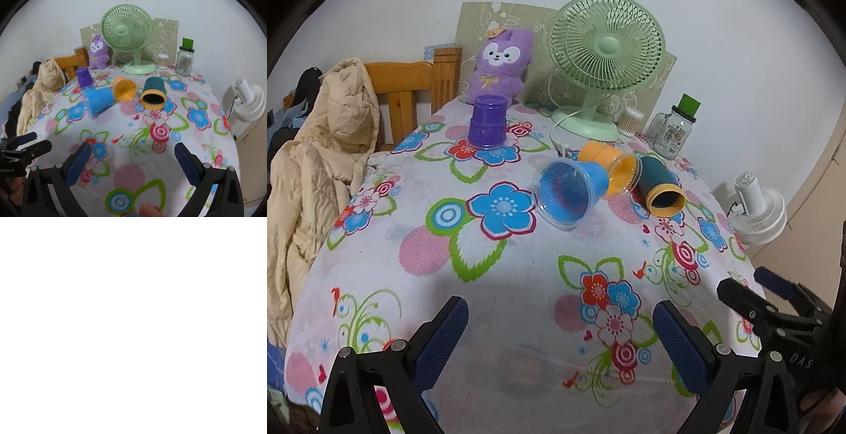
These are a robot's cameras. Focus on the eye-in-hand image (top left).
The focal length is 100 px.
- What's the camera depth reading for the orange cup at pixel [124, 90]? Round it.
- 31 centimeters
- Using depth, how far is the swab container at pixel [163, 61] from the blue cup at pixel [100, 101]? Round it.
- 39 centimeters
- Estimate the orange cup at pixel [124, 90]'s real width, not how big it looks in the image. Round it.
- 7 centimeters
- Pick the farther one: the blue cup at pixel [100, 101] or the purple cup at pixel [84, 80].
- the purple cup
